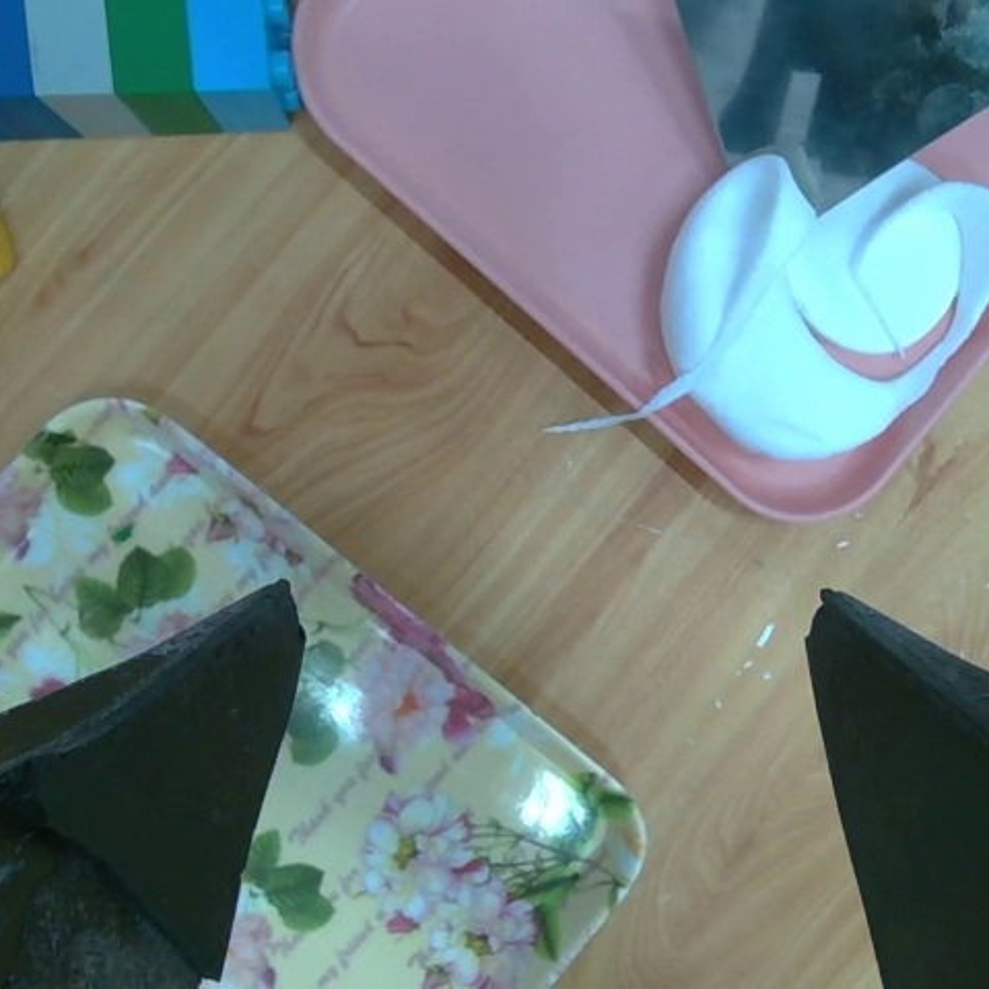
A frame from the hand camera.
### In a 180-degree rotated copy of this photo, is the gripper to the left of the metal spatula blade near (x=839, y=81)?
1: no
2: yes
1: no

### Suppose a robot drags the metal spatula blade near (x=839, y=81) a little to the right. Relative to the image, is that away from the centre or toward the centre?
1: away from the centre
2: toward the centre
1: away from the centre

